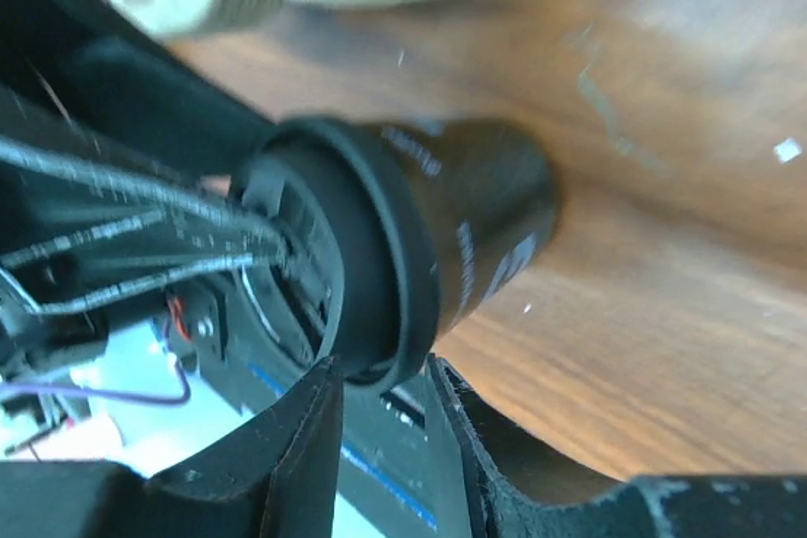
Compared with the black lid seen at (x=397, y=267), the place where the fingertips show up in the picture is lower.
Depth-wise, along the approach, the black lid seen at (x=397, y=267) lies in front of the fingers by 0.7 inches.
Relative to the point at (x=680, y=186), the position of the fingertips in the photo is lower.
